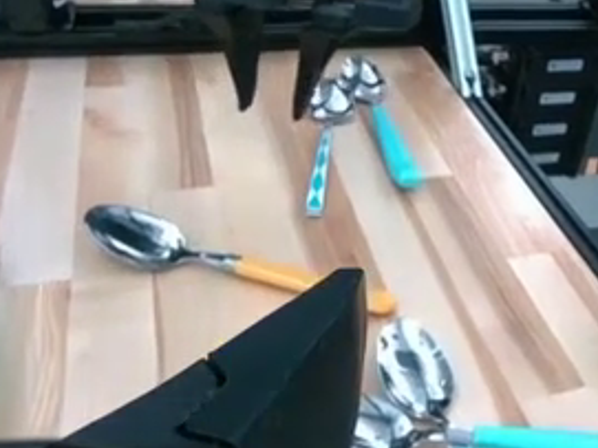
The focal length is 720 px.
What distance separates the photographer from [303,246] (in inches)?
18.69

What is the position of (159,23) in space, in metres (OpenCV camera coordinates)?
(-0.122, -0.182, 0.675)

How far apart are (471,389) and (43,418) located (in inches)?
8.27

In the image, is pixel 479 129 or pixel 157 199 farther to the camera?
pixel 479 129

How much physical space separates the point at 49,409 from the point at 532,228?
314 mm

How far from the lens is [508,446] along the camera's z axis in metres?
0.340

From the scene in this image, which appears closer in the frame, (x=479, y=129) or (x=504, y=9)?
(x=479, y=129)

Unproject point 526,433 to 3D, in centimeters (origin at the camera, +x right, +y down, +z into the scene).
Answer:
(11.1, 10.3, 34.2)

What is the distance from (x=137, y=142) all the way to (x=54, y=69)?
140 mm

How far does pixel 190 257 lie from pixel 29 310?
0.292 ft

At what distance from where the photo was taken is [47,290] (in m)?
0.442

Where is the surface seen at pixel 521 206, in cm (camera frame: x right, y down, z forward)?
(16.4, -1.2, 51.0)

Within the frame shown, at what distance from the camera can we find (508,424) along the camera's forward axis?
1.191 ft

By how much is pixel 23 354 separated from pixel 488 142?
14.47 inches

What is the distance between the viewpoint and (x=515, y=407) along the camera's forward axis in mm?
371

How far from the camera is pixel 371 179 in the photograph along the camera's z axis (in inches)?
20.96

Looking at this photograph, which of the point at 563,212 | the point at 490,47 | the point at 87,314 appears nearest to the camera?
the point at 87,314

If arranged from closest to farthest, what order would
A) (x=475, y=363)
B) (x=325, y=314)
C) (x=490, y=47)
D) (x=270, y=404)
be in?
(x=270, y=404)
(x=325, y=314)
(x=475, y=363)
(x=490, y=47)

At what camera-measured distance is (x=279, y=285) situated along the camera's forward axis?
0.442 meters

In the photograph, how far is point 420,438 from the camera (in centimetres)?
34.9

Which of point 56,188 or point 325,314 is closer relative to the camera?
point 325,314

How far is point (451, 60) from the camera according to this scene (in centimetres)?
65.8

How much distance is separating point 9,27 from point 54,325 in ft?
1.141
